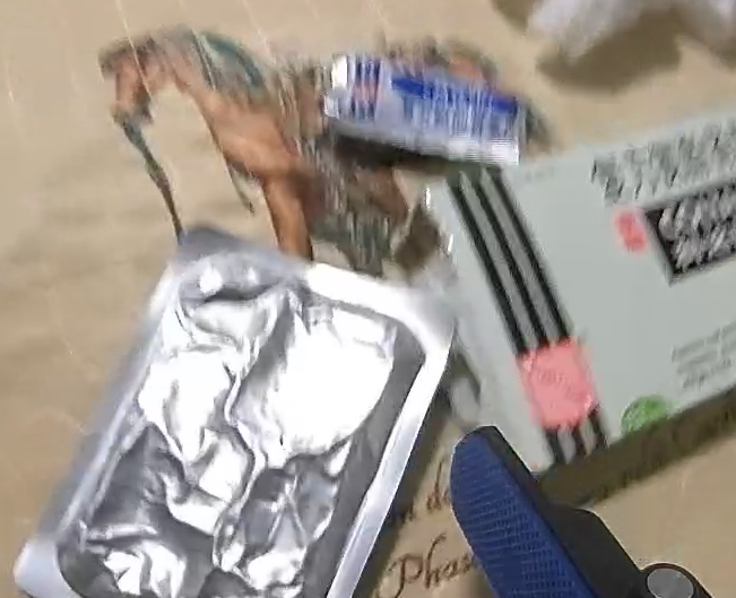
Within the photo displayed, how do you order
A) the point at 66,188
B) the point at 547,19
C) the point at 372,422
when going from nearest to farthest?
the point at 372,422
the point at 66,188
the point at 547,19

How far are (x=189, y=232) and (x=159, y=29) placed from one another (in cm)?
6.9

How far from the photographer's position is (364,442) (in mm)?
143

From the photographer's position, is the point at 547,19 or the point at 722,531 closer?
the point at 722,531

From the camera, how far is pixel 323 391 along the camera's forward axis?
0.145 metres

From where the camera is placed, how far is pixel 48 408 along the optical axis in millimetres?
145

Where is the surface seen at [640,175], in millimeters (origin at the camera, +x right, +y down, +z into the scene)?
(73, -30, 171)

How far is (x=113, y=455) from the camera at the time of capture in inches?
5.43

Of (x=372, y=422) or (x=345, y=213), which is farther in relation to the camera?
(x=345, y=213)

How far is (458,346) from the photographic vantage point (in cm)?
15.6

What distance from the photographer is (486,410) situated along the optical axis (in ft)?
0.488

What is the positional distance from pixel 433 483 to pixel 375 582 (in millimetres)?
26

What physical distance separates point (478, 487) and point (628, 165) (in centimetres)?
10.0

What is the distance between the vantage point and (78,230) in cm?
16.3

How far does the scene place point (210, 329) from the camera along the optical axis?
150mm

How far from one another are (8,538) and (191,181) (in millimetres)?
100

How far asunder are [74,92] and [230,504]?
0.122m

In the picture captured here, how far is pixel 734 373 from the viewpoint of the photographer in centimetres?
15.5

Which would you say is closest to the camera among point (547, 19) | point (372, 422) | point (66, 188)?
point (372, 422)

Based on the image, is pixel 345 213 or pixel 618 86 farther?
pixel 618 86

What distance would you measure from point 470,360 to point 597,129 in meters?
0.092

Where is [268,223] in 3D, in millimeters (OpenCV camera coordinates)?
(-25, -19, 172)

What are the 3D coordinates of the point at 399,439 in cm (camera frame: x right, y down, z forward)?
(0.7, 2.9, 14.6)
